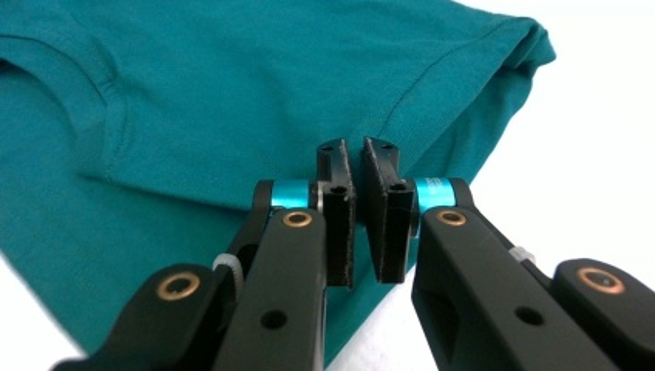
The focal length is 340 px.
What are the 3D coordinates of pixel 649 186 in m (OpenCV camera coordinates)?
(0.148, 0.001, 0.153)

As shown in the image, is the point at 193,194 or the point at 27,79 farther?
the point at 27,79

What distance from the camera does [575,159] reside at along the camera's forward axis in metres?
0.161

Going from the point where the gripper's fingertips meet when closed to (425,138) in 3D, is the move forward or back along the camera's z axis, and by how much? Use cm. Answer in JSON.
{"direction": "forward", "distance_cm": 3.5}

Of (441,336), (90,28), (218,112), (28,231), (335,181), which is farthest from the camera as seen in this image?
(90,28)

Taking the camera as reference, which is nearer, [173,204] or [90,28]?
[173,204]

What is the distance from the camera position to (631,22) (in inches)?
8.56

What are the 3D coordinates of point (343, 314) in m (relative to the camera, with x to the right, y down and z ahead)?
(0.006, 0.043, 0.112)

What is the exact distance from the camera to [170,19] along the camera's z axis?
0.684 ft

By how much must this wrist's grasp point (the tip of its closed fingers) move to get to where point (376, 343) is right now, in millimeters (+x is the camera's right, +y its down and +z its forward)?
(9, 50, 7)

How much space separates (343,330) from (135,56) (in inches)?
7.26

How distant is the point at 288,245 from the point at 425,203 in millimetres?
42

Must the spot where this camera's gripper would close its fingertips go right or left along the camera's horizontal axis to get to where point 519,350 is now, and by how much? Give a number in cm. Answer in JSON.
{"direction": "right", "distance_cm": 1.7}

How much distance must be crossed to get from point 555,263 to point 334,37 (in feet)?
0.522

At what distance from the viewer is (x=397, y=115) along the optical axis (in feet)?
0.497

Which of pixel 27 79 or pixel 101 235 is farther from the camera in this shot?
pixel 27 79

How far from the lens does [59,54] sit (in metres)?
0.182

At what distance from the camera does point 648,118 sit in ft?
0.573

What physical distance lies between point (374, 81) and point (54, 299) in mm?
162

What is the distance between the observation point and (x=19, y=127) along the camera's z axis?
16.9cm

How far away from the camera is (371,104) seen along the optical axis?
16.2cm

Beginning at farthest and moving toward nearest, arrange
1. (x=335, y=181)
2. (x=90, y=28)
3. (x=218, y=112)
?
(x=90, y=28) > (x=218, y=112) > (x=335, y=181)

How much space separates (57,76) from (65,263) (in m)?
0.110

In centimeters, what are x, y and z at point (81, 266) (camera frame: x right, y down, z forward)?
(-9.2, 3.1, 12.5)

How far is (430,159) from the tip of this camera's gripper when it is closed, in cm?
6.5

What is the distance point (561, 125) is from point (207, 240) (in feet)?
0.594

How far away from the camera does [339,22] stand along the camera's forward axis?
0.204 m
